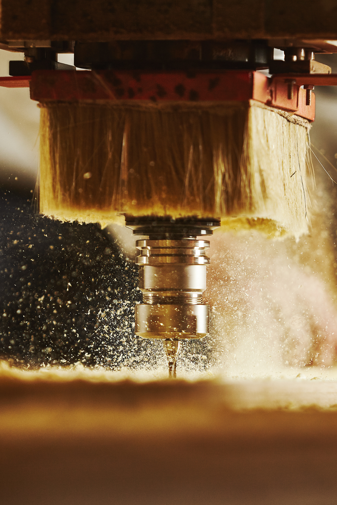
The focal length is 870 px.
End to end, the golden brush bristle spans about 177 mm.
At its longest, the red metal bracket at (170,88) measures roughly 181 mm.
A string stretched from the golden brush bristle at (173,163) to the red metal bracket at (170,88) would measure 54 mm.
